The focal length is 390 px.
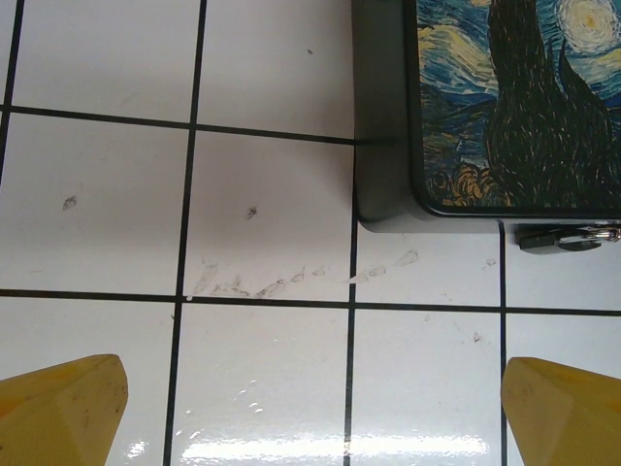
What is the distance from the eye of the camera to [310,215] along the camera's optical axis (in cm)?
23.1

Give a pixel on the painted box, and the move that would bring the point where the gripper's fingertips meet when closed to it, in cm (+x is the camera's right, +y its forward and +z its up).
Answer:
(505, 97), offset (8.2, 6.8, 9.3)

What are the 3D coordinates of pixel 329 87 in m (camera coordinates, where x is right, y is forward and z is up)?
(0.013, 0.241, 0.093)

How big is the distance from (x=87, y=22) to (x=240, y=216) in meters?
0.144

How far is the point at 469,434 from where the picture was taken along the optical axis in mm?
233

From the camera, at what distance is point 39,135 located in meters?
0.211

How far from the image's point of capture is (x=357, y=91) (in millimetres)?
235

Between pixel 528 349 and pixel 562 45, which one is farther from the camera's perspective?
pixel 528 349

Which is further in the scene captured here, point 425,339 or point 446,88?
point 425,339

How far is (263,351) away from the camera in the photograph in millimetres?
219

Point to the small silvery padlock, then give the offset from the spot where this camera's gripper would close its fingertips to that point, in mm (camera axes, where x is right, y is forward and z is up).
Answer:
(568, 236), offset (141, 115, 34)

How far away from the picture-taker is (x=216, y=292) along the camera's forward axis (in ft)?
0.715

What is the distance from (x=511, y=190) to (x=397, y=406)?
14.3 cm

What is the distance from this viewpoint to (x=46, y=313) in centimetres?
20.3

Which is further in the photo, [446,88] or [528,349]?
[528,349]

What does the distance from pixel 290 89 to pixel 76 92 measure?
12.3cm

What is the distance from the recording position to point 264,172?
0.752 feet

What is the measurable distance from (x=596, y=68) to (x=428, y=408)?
19.7cm

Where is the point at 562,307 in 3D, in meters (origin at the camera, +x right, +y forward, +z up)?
(0.168, 0.252, -0.048)
